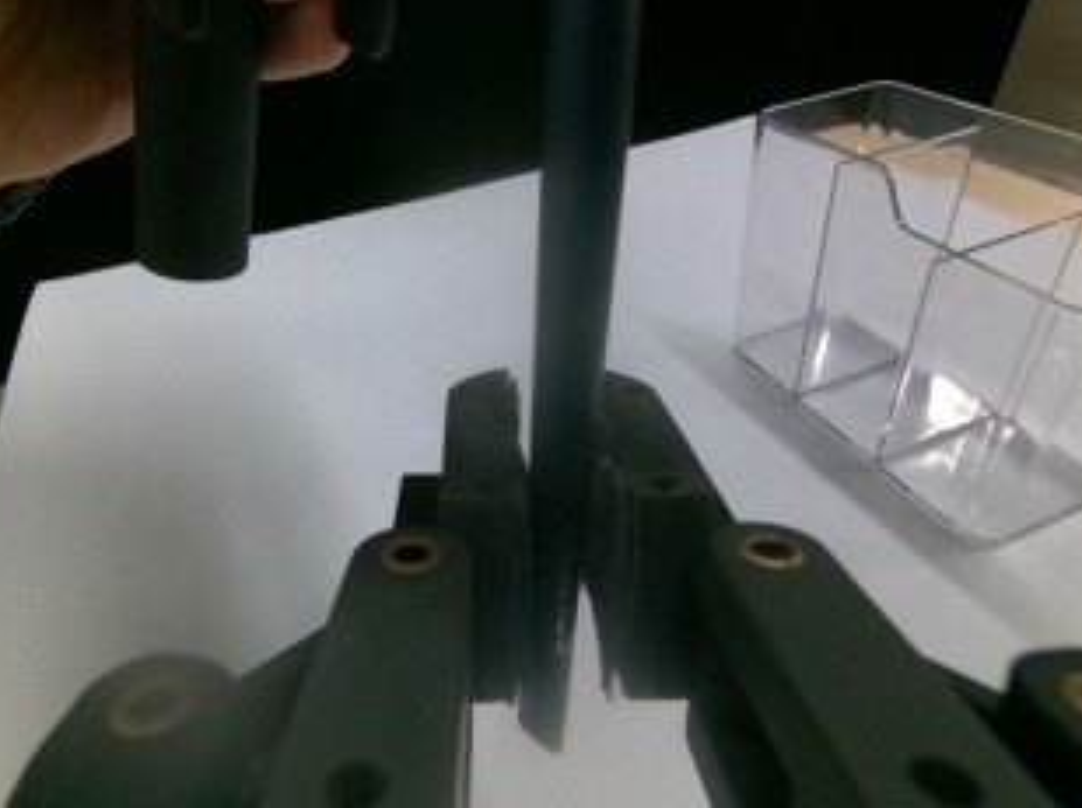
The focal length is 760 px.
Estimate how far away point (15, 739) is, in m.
0.213
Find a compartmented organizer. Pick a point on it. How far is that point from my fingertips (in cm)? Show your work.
Where the fingertips would meet: pixel (538, 431), depth ≈ 11.2 cm
Compartmented organizer: pixel (982, 292), depth ≈ 19.9 cm
Ahead = object depth - fingertip depth = 19.9 - 11.2 = 8.7 cm
Right of the fingertips ≈ 12.4 cm
Down from the fingertips ≈ -3.2 cm
Distance = sqrt(ahead^2 + right^2 + down^2) = sqrt(8.7^2 + 12.4^2 + (-3.2)^2) = 15.5 cm
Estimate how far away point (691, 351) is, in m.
0.325
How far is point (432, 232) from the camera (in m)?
0.442
